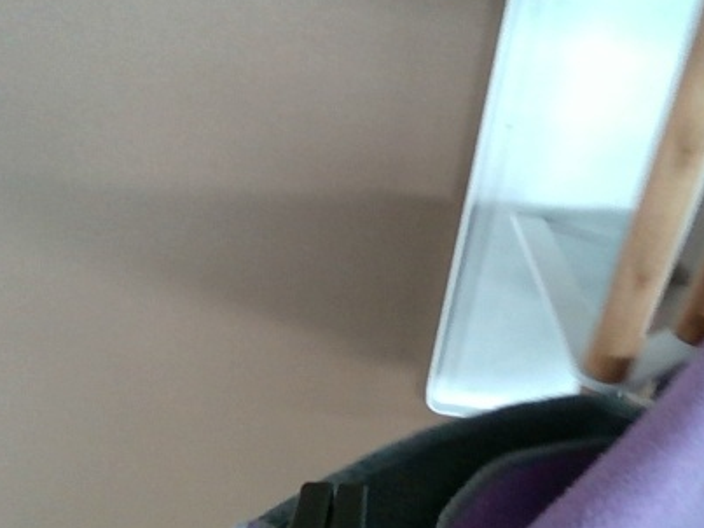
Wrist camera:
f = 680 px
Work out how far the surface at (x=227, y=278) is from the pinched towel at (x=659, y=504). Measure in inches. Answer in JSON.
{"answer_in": 9.7}
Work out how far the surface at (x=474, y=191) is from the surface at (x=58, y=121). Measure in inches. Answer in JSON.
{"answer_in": 7.8}
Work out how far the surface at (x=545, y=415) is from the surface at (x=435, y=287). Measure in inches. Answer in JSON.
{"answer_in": 6.2}
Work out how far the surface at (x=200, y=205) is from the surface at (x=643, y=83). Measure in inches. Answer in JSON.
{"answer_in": 8.4}
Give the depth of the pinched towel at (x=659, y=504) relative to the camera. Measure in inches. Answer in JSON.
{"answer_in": 6.5}
